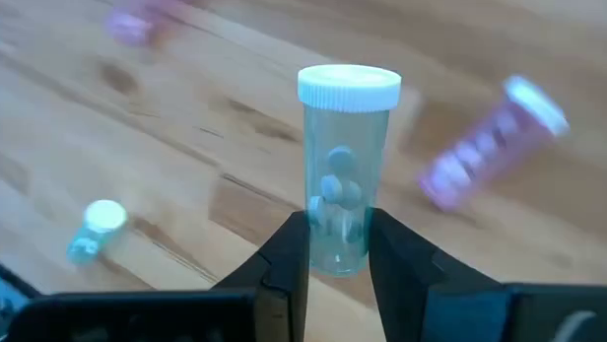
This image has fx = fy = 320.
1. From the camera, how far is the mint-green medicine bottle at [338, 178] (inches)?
Roughly 3.7 in
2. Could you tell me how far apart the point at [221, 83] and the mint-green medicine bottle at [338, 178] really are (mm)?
Roughly 137 mm
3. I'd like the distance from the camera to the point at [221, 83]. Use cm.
Roughly 20.2 cm
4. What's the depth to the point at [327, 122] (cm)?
Roughly 8.9 cm
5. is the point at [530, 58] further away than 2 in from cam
Yes
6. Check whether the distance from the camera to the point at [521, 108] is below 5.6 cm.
No
